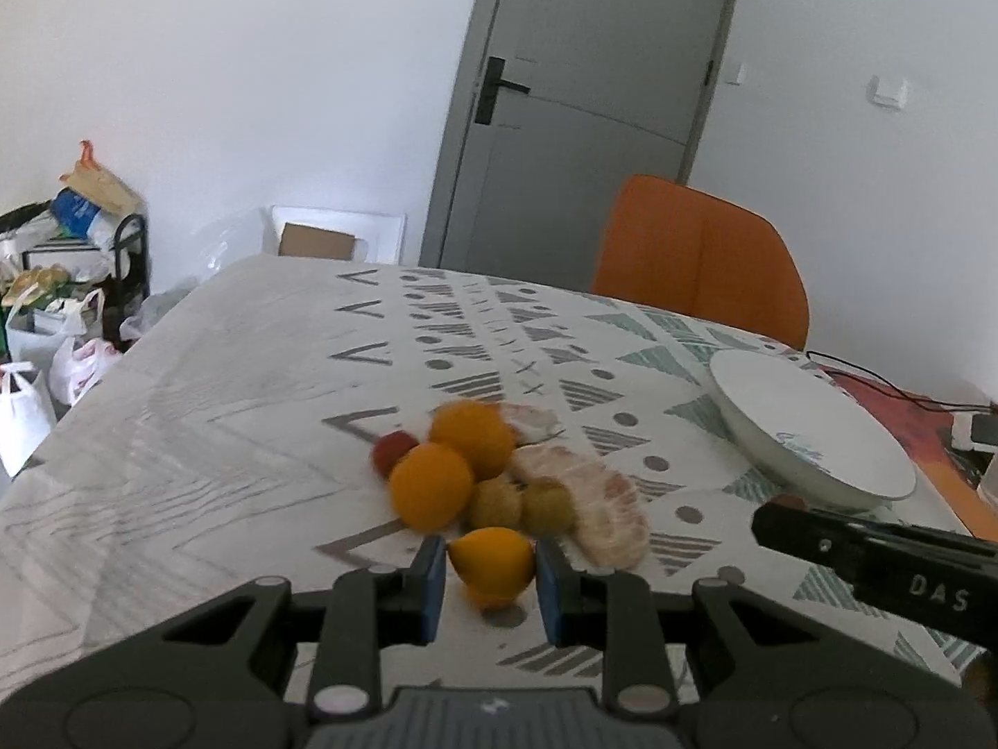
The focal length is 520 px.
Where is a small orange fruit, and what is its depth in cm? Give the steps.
Location: (431, 481)
Edges: (398, 515), (462, 456)
Size in pixels = √((462 - 398)² + (515 - 456)²) = 87 px
Physical size ≈ 3.8 cm
Depth = focal length × physical size / size in pixels = 520 × 3.8 / 87 = 22.7 cm
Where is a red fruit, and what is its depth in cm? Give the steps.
Location: (396, 443)
Edges: (374, 468), (406, 432)
Size in pixels = √((406 - 374)² + (468 - 432)²) = 48 px
Physical size ≈ 2.4 cm
Depth = focal length × physical size / size in pixels = 520 × 2.4 / 48 = 26.0 cm
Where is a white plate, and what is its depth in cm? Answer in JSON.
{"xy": [789, 418], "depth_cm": 41.3}
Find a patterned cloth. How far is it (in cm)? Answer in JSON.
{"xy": [215, 465], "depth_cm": 22.8}
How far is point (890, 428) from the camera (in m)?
0.518
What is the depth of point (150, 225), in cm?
142.8
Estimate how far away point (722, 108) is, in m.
1.447
